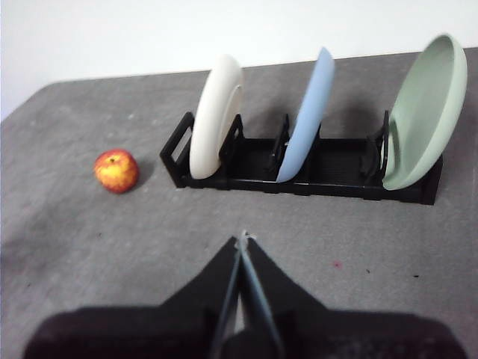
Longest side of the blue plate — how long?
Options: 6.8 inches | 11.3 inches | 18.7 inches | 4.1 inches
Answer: 6.8 inches
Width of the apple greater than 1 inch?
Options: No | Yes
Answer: Yes
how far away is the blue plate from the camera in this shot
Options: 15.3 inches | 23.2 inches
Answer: 15.3 inches
